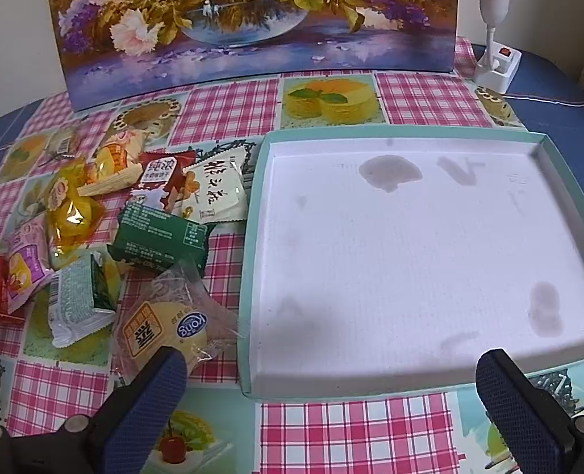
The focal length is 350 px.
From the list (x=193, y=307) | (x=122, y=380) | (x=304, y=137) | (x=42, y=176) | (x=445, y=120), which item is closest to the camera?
(x=193, y=307)

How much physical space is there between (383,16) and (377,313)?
370mm

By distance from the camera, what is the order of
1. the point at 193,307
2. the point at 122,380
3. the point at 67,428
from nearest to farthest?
the point at 67,428 < the point at 193,307 < the point at 122,380

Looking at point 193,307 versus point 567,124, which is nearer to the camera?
point 193,307

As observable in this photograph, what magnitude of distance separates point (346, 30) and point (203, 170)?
0.870 feet

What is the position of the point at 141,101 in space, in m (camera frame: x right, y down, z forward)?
(-0.226, -0.199, 0.454)

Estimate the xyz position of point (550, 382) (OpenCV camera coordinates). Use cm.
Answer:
(18.2, 10.5, 18.2)

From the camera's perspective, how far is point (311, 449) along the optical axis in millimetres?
186

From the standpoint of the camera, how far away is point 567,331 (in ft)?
0.65

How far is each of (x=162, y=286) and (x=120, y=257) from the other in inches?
2.10

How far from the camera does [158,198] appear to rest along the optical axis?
295mm

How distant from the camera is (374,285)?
24.6cm

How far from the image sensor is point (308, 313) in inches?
9.47

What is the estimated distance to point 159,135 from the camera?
0.39 meters

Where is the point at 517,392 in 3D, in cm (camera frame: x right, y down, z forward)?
(5.6, 4.0, 6.9)

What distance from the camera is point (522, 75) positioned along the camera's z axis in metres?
0.41

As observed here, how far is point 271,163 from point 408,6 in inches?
11.12

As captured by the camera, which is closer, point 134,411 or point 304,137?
point 134,411

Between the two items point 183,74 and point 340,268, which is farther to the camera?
point 183,74

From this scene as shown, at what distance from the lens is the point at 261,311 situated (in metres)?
0.24

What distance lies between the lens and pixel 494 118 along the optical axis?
1.138 feet

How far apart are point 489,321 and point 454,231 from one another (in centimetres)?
8.1

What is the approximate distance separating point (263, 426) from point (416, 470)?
0.329 ft
